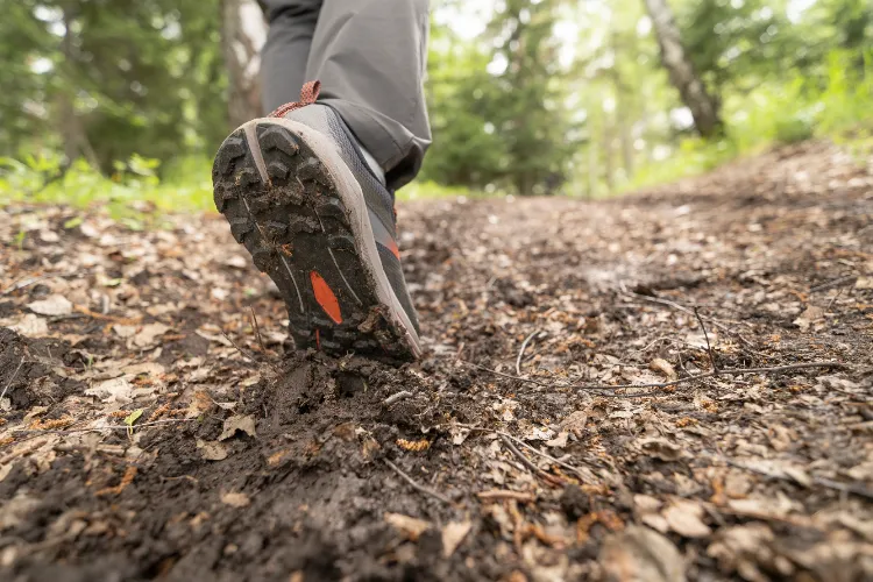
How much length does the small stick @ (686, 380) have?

The estimated length of the small stick @ (686, 380) is 32.9 cm.

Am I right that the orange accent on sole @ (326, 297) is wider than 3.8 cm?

No.

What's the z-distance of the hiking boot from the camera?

The hiking boot is at a depth of 46.9 cm.

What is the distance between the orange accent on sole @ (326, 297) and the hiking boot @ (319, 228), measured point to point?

The segment joining the orange accent on sole @ (326, 297) and the hiking boot @ (319, 228) has a length of 6.9 cm.

